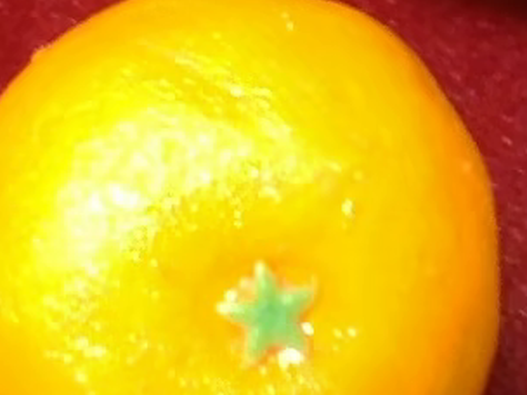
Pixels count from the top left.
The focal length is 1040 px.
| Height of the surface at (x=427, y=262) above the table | 5.3 cm |
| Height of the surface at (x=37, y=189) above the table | 5.0 cm |
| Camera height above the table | 17.1 cm |
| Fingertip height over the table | 5.4 cm |
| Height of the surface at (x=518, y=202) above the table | 0.0 cm |
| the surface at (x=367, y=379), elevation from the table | 5.5 cm |
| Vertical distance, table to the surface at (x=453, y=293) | 5.1 cm |
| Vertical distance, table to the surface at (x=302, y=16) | 4.1 cm |
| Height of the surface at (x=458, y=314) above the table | 5.0 cm |
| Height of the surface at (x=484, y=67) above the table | 0.0 cm |
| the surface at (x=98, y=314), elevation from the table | 5.5 cm |
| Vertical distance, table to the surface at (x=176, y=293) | 5.6 cm |
